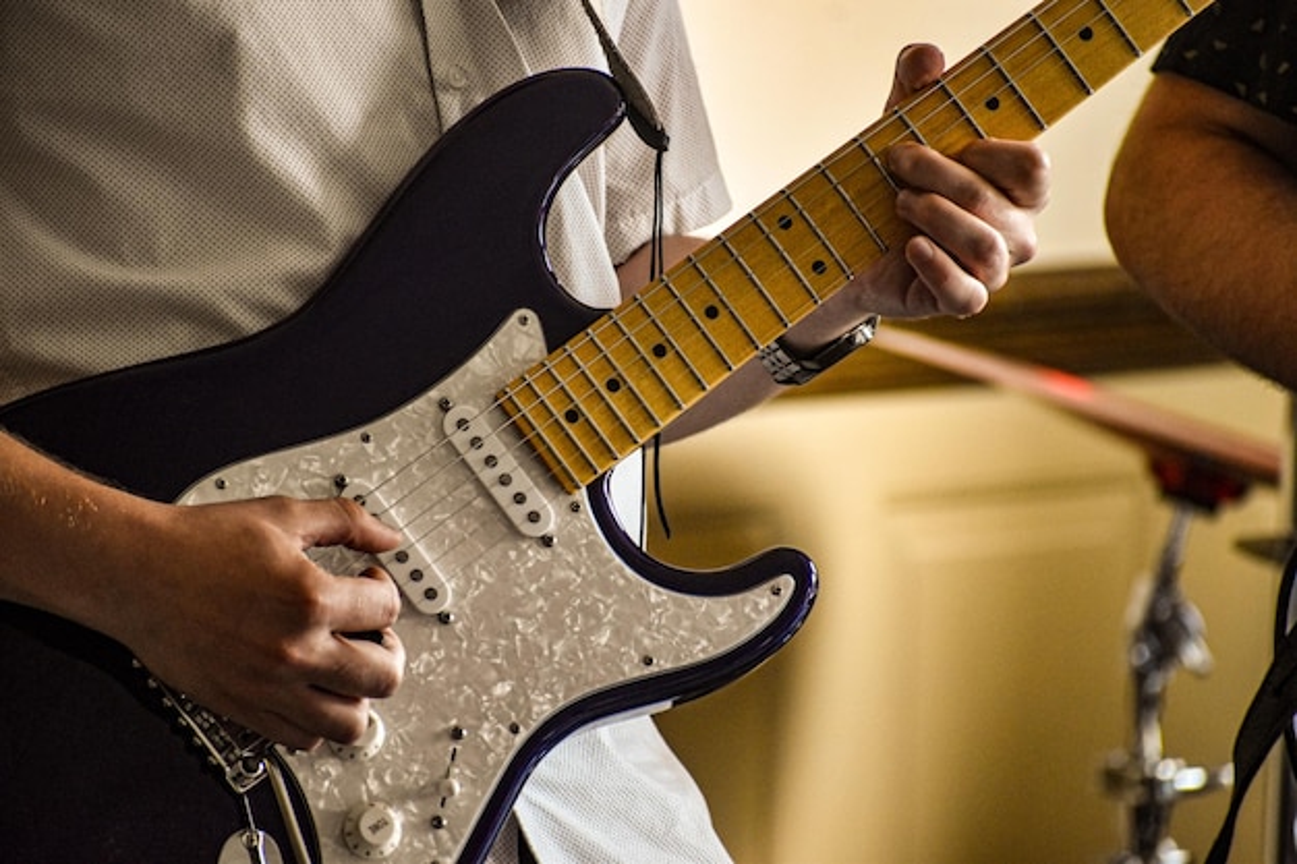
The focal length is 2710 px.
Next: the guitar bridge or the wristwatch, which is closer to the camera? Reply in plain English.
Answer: The guitar bridge is closest.
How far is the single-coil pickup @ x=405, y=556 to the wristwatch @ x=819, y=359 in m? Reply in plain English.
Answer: Estimated: 0.27m.
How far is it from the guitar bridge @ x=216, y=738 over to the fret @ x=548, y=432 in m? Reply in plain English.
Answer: It's about 0.21m.
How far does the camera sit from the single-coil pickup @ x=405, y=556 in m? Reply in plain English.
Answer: I'd estimate 1.26m.
